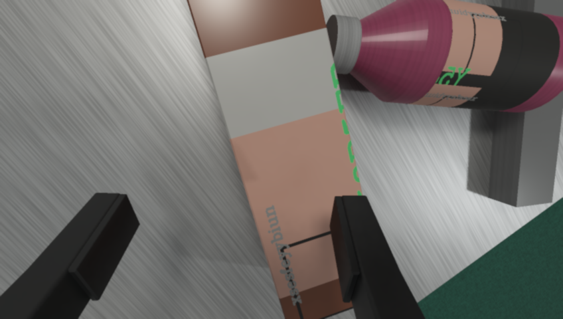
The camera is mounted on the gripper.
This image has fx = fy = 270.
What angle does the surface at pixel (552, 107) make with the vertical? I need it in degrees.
90
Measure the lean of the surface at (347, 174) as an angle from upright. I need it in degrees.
90
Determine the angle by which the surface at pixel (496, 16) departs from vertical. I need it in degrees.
56
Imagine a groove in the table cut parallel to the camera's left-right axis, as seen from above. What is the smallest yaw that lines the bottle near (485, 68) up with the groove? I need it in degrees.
4
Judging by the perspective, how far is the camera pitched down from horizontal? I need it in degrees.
77
